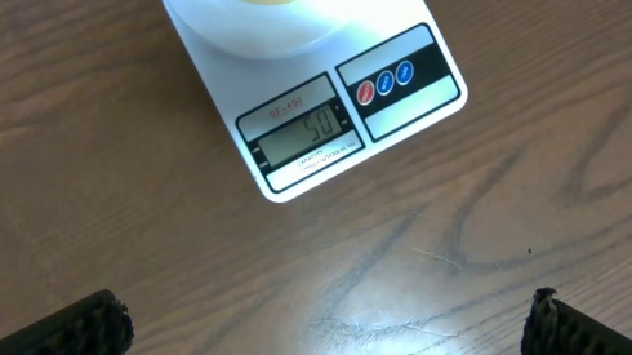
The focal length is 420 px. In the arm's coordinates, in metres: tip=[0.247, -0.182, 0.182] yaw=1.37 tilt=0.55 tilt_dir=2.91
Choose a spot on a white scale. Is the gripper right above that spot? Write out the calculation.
White scale: at (320, 105)
Spot straight below the gripper: (324, 251)
Error right in the picture ≈ -0.004 m
Error up in the picture ≈ 0.095 m
Picture right, in the arm's axes = (cos(yaw), sin(yaw)) = (cos(1.37), sin(1.37)) = (0.199, 0.980)
Picture up, in the arm's axes = (-sin(yaw), cos(yaw)) = (-0.980, 0.199)
Move = error right × picture right + error up × picture up = -0.004 × (0.199, 0.980) + 0.095 × (-0.980, 0.199) = (-0.094, 0.015) m
New position = tip + move = (0.247, -0.182) + (-0.094, 0.015) = (0.153, -0.167) m
Distance to move = √((-0.094)² + 0.015²) = 0.095 m
Lined up (within 0.02 m)? 0.095 ≥ 0.02, so no
